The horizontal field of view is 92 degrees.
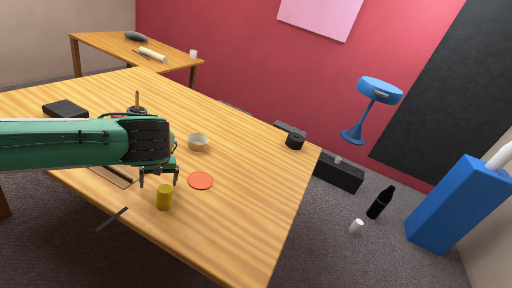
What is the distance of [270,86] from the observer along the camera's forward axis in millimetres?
3143

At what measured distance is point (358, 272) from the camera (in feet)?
5.890

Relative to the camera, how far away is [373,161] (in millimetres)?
3019

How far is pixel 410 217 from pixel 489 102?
4.351 feet

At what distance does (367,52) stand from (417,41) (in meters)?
0.440

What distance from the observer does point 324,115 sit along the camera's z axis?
3023 mm

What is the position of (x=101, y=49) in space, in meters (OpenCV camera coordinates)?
(-1.290, -0.789, 2.056)

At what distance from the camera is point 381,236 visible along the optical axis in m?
2.162

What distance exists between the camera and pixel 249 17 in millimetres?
2893

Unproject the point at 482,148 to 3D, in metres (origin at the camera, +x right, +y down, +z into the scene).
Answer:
(2.308, 0.046, 2.510)

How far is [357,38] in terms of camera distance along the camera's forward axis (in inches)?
100.48

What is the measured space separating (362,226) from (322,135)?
4.445 ft

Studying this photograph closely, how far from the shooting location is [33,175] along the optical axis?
1.745 meters

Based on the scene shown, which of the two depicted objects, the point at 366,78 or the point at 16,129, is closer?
the point at 16,129

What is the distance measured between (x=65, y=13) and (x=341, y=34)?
3.000 meters

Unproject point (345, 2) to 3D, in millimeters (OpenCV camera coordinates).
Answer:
(887, -1402, 2440)

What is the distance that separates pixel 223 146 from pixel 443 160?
8.570ft

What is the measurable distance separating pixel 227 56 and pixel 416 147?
2.505 metres

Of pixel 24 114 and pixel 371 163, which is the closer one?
pixel 24 114

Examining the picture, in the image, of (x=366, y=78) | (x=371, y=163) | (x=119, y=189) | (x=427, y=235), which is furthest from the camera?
(x=371, y=163)

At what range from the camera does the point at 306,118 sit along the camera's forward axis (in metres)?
3.130

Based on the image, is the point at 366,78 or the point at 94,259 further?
the point at 366,78

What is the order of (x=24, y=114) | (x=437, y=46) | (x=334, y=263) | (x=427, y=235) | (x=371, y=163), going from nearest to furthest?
(x=24, y=114) < (x=334, y=263) < (x=427, y=235) < (x=437, y=46) < (x=371, y=163)
